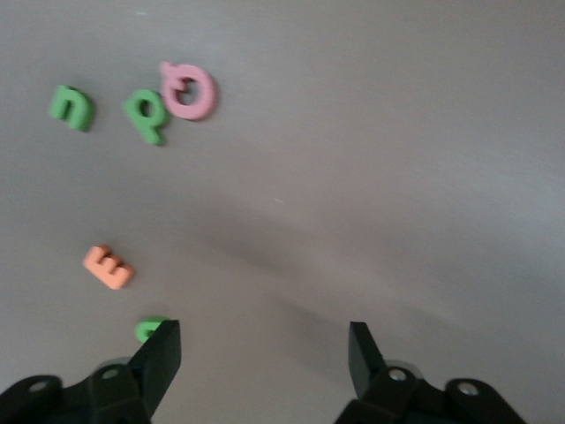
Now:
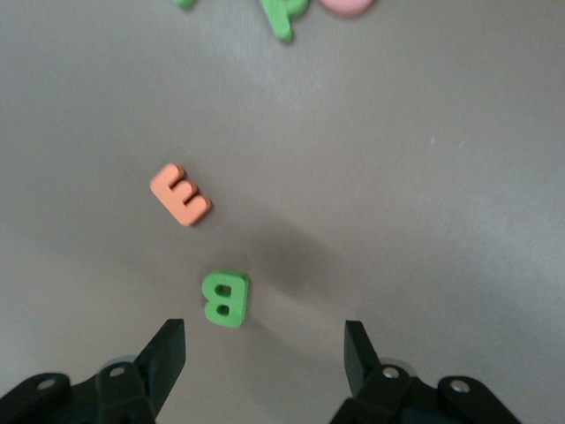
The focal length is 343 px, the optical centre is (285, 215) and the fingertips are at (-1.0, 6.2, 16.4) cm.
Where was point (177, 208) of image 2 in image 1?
[107, 277]
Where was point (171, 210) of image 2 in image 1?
[102, 279]
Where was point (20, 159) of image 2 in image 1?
out of view
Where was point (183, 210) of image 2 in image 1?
[111, 278]
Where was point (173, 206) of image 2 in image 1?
[103, 276]
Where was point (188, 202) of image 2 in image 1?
[114, 272]
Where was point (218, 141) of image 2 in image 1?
[128, 223]
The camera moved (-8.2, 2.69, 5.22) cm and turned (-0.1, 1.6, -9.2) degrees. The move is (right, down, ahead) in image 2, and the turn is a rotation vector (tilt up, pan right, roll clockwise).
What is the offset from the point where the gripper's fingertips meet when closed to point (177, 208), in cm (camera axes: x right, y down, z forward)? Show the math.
Match in image 1: (107, 277)
Lens distortion: small
With the camera's turn undone = (107, 277) rotated by (0.1, -1.6, 9.2) degrees = (87, 247)
Parallax in x = 87 - 177 = -90 px
Pixels from centre = 87 - 285 = -198 px
Depth = (focal length · move right - pixels from centre · move ahead) / parallax = (343 · (-8.2) - (-198) · 5.22) / (-90) = (-2812.6 - (-1033.56)) / (-90) = -1779.04 / (-90) = 19.8 cm
Right of the camera = (x - centre x) · depth / focal length = (177 - 285) · 19.8 / 343 = -6.2 cm
Down from the camera = (y - centre y) · depth / focal length = (208 - 215) · 19.8 / 343 = -0.4 cm
Offset = (right, down, depth) - fingertips = (-6.2, -0.4, 19.8) - (-1.0, 6.2, 16.4) = (-5.2, -6.6, 3.4) cm
Between the fingers? no
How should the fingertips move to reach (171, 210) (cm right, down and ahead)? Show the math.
Match in image 1: (102, 279)
Lens distortion: small
With the camera's turn undone = (102, 279) rotated by (0.1, -1.6, 9.2) degrees = (82, 248)
Parallax in x = 82 - 171 = -89 px
Pixels from centre = 82 - 285 = -203 px
Depth = (focal length · move right - pixels from centre · move ahead) / parallax = (343 · (-8.2) - (-203) · 5.22) / (-89) = (-2812.6 - (-1059.66)) / (-89) = -1752.94 / (-89) = 19.7 cm
Right of the camera = (x - centre x) · depth / focal length = (171 - 285) · 19.7 / 343 = -6.5 cm
Down from the camera = (y - centre y) · depth / focal length = (210 - 215) · 19.7 / 343 = -0.3 cm
Offset = (right, down, depth) - fingertips = (-6.5, -0.3, 19.7) - (-1.0, 6.2, 16.4) = (-5.5, -6.5, 3.3) cm
Between the fingers? no
